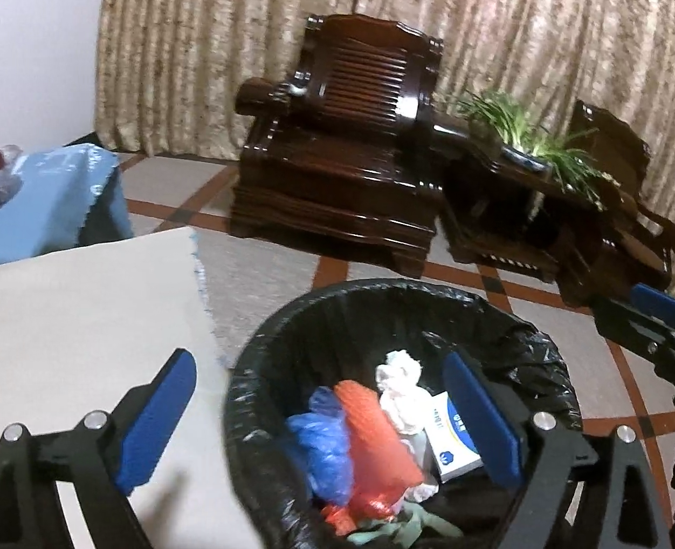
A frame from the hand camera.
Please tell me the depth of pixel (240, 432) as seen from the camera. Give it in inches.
About 8.1 in
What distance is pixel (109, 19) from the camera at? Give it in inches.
About 52.9 in
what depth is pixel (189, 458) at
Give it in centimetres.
About 21.2 cm
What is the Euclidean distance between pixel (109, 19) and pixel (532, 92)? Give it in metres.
About 2.770 m
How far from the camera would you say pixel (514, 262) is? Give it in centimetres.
About 146.8 cm
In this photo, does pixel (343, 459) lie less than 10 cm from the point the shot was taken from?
No
